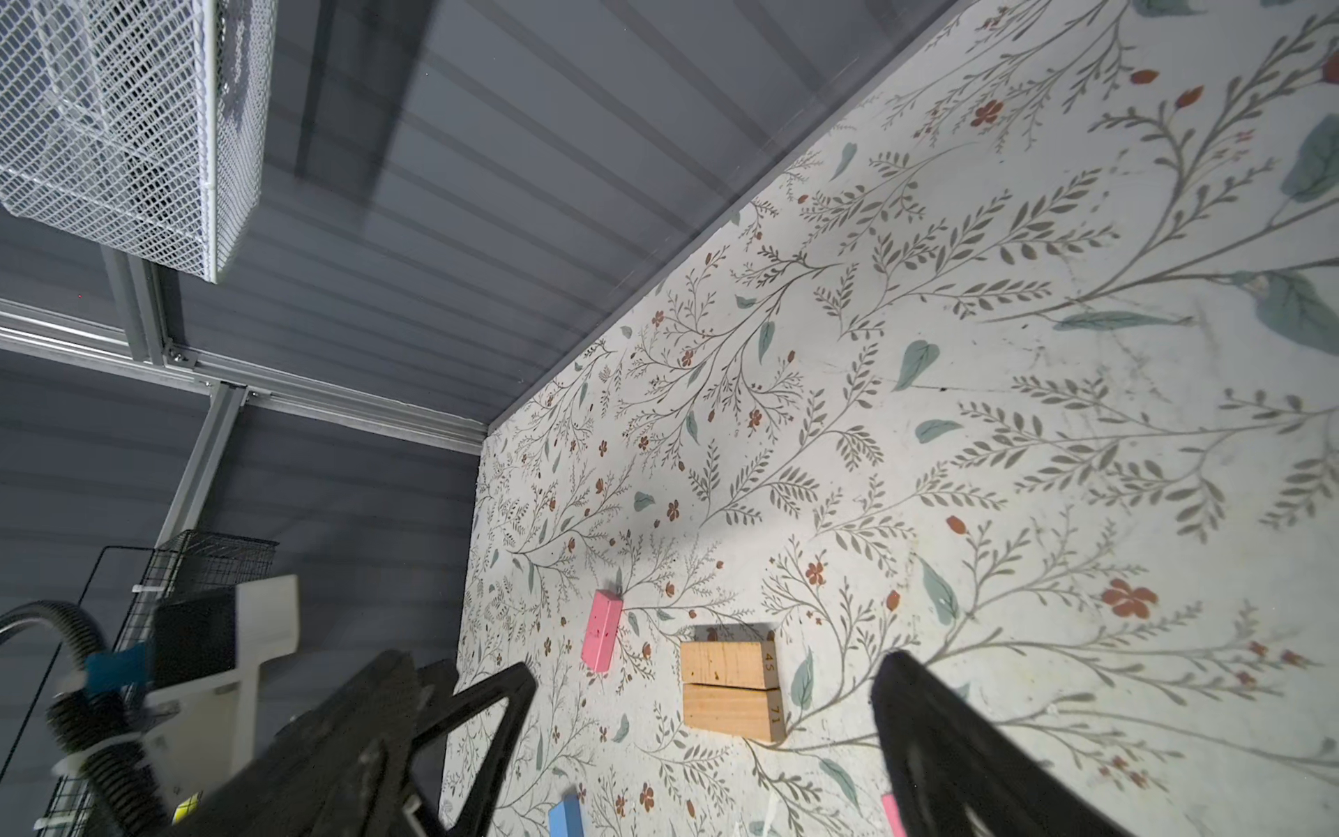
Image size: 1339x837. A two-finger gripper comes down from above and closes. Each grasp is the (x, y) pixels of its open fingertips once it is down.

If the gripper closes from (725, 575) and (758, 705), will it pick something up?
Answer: No

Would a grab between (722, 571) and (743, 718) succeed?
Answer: No

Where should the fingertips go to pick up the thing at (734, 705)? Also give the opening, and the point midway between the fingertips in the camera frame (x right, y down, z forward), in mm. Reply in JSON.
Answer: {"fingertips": [[728, 625], [738, 753]], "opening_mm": 71, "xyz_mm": [59, 175, 315]}

